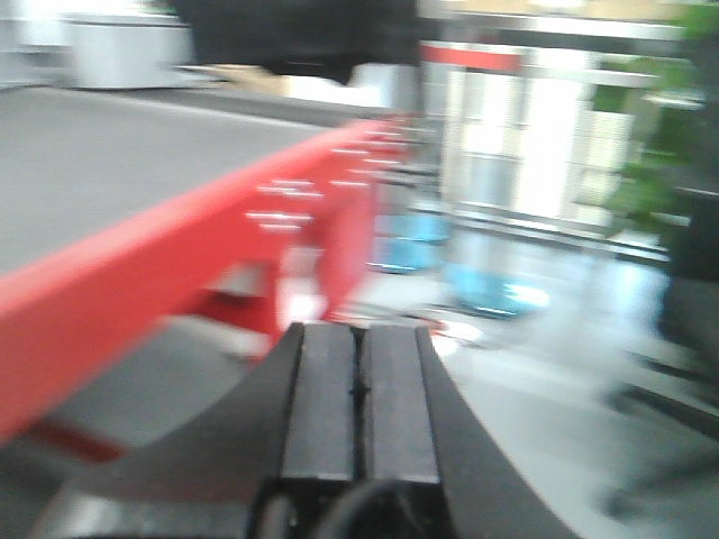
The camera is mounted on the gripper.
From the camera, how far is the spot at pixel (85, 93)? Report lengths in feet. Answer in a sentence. It's roughly 3.9 feet from the lens.
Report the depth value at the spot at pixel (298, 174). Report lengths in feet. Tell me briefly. Around 2.6 feet.
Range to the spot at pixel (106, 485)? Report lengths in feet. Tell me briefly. 0.2 feet from the camera.
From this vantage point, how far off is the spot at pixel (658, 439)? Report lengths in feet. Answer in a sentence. The spot at pixel (658, 439) sits about 4.8 feet away.
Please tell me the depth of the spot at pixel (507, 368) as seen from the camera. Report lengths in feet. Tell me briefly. Approximately 5.7 feet.
